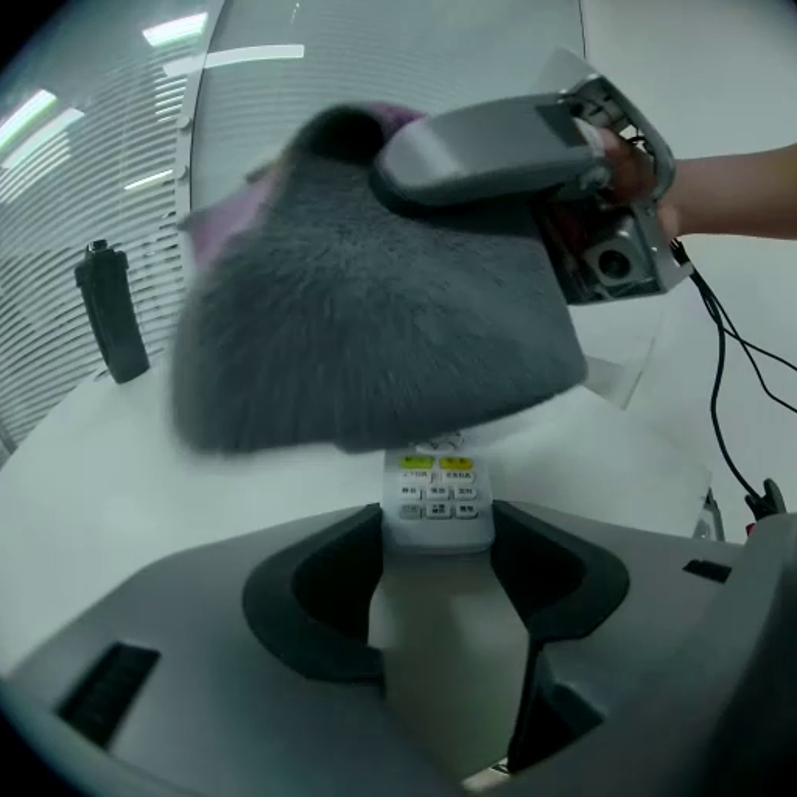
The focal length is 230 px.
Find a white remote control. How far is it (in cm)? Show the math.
Position in the image: (435, 497)
Opposite edges: (438, 453), (438, 553)
Size in pixels = 553 - 453 = 100 px
Actual size ≈ 3.3 cm
Distance = focal length * actual size / size in pixels = 230 * 3.3 / 100 = 7.6 cm
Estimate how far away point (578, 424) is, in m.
0.171
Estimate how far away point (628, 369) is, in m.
0.563
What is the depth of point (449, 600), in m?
0.076
